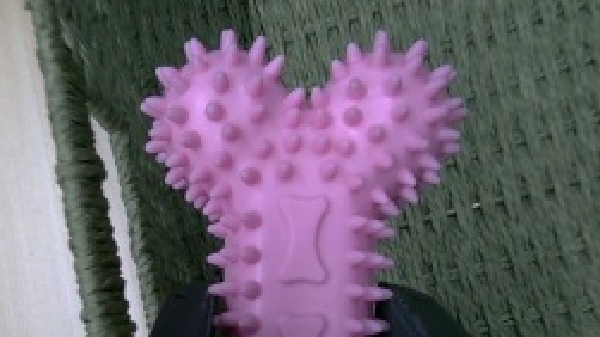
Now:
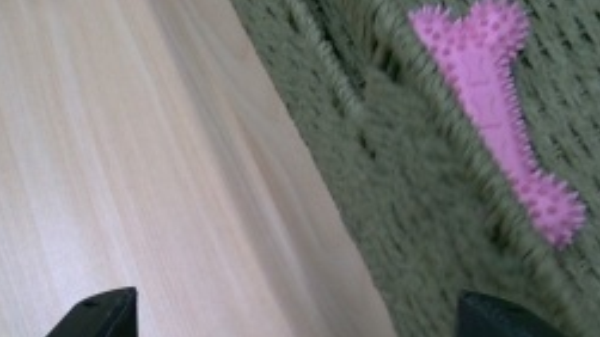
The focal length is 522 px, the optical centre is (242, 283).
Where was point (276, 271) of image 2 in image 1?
out of view
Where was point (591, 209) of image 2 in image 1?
out of view
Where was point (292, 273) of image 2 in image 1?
out of view
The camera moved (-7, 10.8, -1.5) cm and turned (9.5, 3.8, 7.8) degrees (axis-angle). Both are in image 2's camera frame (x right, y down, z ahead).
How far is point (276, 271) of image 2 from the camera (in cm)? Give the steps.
Match in image 1: out of view, so can't triangulate
Depth ≈ 23.6 cm
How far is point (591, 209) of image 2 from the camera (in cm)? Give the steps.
Match in image 1: out of view, so can't triangulate
Depth ≈ 22.5 cm
